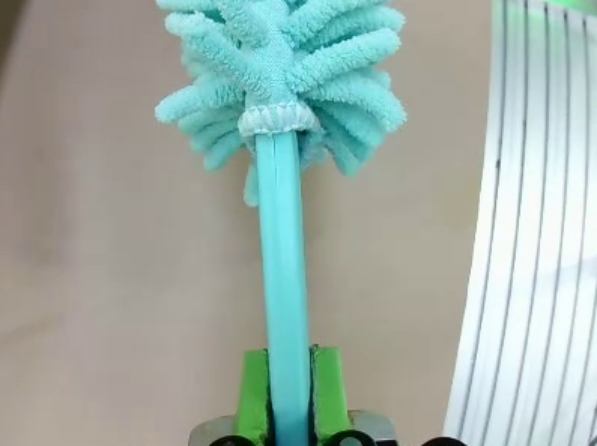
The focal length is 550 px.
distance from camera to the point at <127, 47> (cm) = 41.7
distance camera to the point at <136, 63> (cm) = 41.6
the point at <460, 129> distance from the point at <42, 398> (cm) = 39.9
